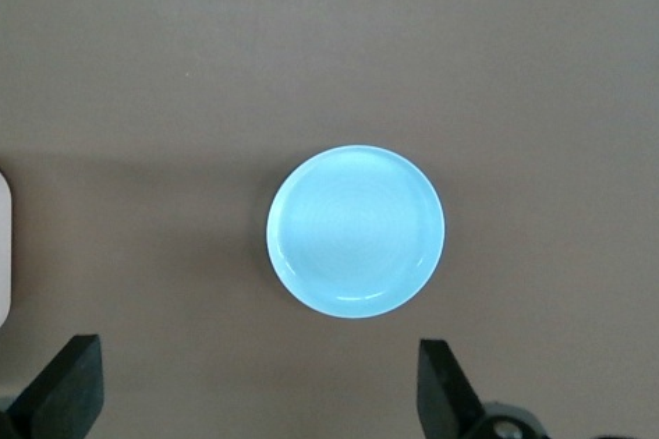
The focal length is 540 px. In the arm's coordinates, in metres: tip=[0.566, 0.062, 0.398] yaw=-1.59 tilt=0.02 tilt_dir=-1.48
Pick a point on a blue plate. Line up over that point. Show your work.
Blue plate: at (357, 219)
Going straight down, the gripper lands at: (277, 169)
Gap right in the picture ≈ 0.083 m
Gap up in the picture ≈ -0.054 m
Picture right, in the arm's axes = (cos(yaw), sin(yaw)) = (cos(-1.59), sin(-1.59)) = (-0.019, -1.000)
Picture up, in the arm's axes = (-sin(yaw), cos(yaw)) = (1.000, -0.019)
Move = gap right × picture right + gap up × picture up = 0.083 × (-0.019, -1.000) + (-0.054) × (1.000, -0.019) = (-0.056, -0.082) m
New position = tip + move = (0.566, 0.062) + (-0.056, -0.082) = (0.510, -0.020) m
Distance to move = √((-0.056)² + (-0.082)²) = 0.099 m
Lined up before the move (within 0.02 m)? 0.099 ≥ 0.02, so no
